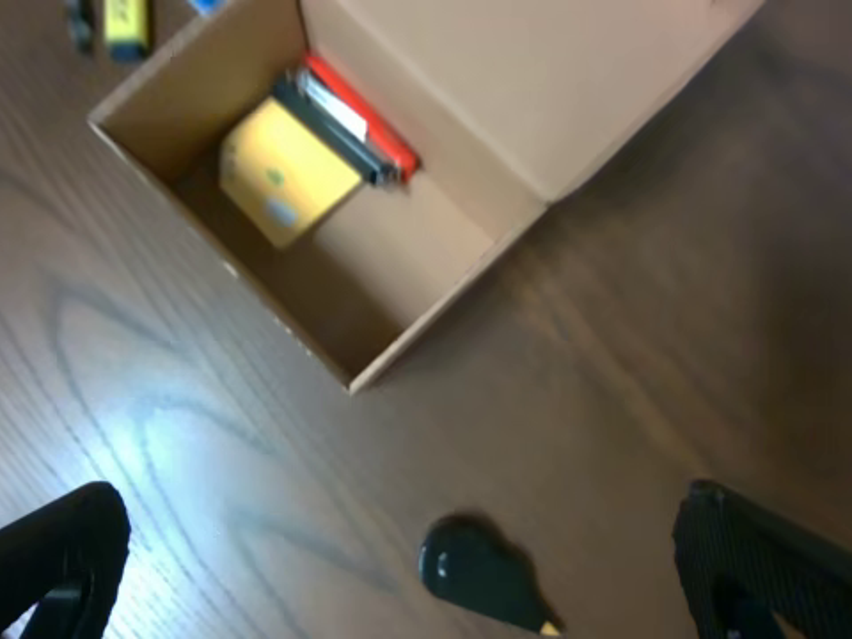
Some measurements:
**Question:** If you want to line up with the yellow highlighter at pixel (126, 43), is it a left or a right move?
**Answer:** left

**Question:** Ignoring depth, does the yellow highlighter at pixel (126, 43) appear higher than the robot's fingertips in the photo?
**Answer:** yes

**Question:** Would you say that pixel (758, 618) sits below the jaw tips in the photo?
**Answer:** yes

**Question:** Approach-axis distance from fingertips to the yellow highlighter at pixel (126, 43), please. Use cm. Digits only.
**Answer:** 34.8

